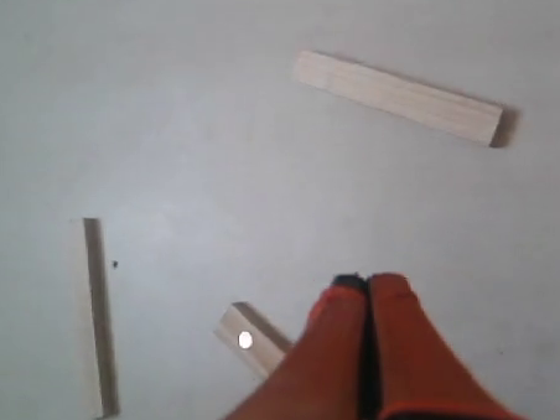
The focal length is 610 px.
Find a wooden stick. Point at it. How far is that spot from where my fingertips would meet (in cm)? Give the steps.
Where the fingertips would meet: pixel (369, 318), depth ≈ 12.0 cm
Wooden stick: pixel (89, 250), depth ≈ 36.5 cm
Ahead = object depth - fingertip depth = 36.5 - 12.0 = 24.5 cm
Right of the fingertips ≈ -16.7 cm
Down from the fingertips ≈ 2.4 cm
Distance = sqrt(ahead^2 + right^2 + down^2) = sqrt(24.5^2 + (-16.7)^2 + 2.4^2) = 29.7 cm
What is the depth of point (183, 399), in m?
0.320
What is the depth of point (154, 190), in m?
0.353
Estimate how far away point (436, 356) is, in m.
0.086
